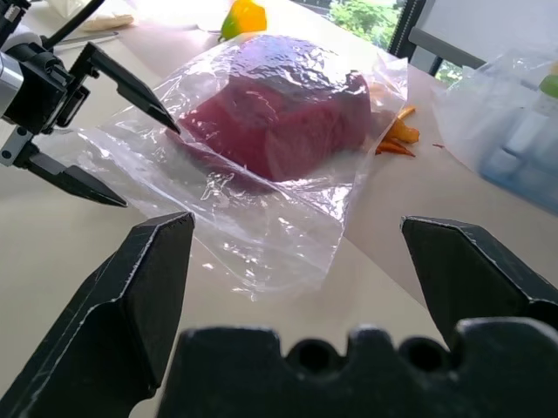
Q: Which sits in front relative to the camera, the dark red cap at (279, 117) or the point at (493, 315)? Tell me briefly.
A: The point at (493, 315) is nearer.
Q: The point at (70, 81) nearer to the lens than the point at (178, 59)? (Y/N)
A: Y
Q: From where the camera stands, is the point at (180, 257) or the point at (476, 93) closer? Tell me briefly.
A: The point at (180, 257) is nearer the lens.
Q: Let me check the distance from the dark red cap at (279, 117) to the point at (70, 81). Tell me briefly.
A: Approximately 16.3 cm.
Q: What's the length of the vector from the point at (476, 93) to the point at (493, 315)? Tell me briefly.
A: My estimate is 39.3 cm.
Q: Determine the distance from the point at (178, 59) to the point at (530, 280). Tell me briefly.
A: About 47.5 cm apart.
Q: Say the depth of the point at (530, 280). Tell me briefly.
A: Close to 6.1 cm.
